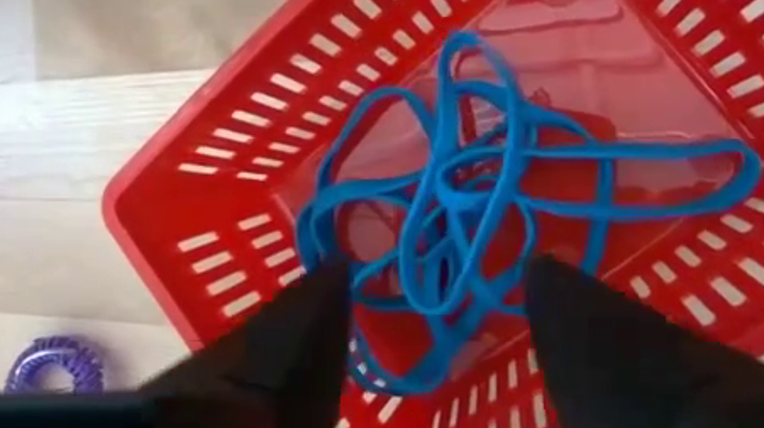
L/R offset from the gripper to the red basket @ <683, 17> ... 2.4 inches to the right.
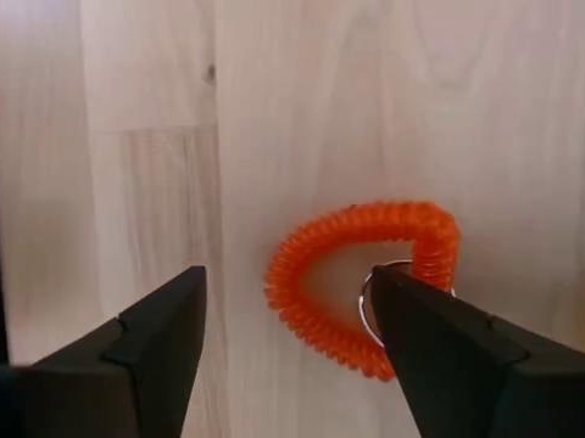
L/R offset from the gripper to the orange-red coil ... 0.8 inches to the right.
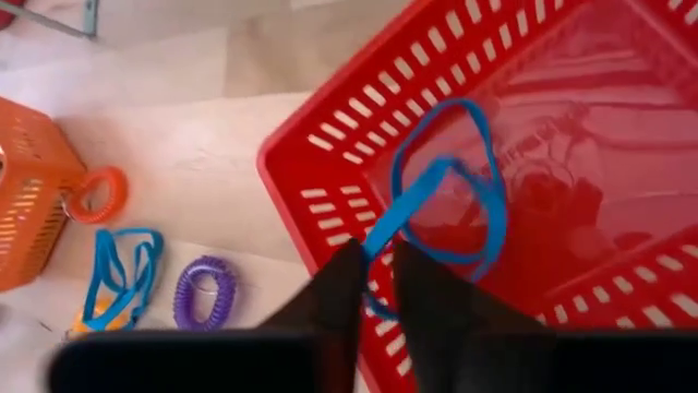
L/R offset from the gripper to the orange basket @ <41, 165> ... 9.0 inches to the left.
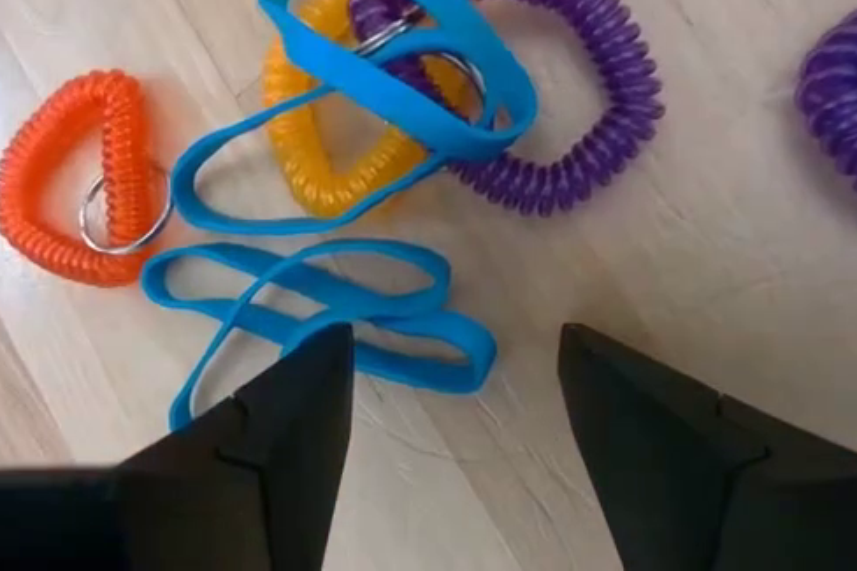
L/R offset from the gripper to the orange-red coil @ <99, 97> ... 3.2 inches to the left.
